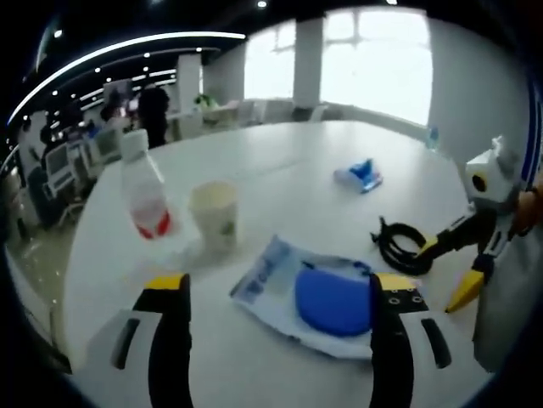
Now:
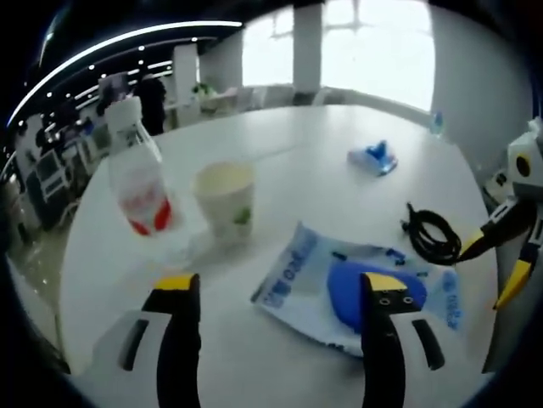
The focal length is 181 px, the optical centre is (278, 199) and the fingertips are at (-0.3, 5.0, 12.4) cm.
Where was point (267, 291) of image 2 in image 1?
[243, 290]
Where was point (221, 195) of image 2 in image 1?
[210, 210]
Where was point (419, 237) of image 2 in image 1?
[389, 248]
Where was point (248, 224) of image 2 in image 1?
[232, 235]
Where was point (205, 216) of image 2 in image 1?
[198, 226]
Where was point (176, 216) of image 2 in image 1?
[175, 224]
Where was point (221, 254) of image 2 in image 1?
[211, 259]
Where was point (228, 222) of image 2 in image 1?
[216, 233]
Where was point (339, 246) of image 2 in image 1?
[309, 257]
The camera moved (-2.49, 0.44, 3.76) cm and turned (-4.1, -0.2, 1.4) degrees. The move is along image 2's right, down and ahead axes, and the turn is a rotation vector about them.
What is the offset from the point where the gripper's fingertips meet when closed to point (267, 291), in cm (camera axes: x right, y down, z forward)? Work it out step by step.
Match in image 1: (243, 290)
Lens distortion: too large to triangulate
Depth by eye ≈ 14.1 cm
Right of the camera ≈ -0.9 cm
Down from the camera ≈ 8.0 cm
From the fingertips = (right, down, depth) − fingertips = (-0.9, 8.0, 14.1) − (-0.3, 5.0, 12.4) = (-0.6, 3.0, 1.7) cm
Between the fingers? no
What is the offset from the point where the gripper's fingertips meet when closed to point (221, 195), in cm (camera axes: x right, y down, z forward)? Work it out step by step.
Match in image 1: (210, 210)
Lens distortion: too large to triangulate
Depth by eye ≈ 15.2 cm
Right of the camera ≈ -5.1 cm
Down from the camera ≈ -0.4 cm
From the fingertips = (right, down, depth) − fingertips = (-5.1, -0.4, 15.2) − (-0.3, 5.0, 12.4) = (-4.8, -5.4, 2.8) cm
Between the fingers? no
